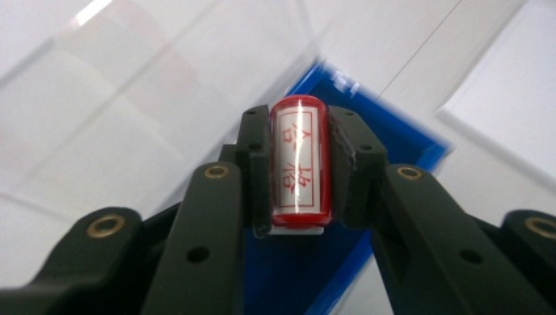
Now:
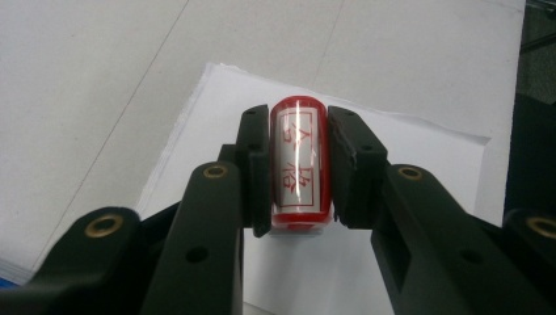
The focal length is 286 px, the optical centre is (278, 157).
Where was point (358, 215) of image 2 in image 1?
on the gripper
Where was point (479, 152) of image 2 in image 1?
out of view
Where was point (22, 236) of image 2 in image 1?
[362, 84]
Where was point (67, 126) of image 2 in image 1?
[398, 17]
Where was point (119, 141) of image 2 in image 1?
[442, 38]
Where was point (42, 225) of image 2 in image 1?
[377, 80]
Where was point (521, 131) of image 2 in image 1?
out of view
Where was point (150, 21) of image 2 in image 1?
out of view
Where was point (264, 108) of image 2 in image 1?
on the gripper
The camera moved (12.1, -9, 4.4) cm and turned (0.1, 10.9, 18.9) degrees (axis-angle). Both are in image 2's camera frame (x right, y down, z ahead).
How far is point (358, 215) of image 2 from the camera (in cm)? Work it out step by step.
In image 1: it moves with the camera, so can't triangulate
Depth ≈ 8.9 cm
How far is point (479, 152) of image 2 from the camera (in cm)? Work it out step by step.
In image 1: out of view, so can't triangulate
Depth ≈ 14.4 cm
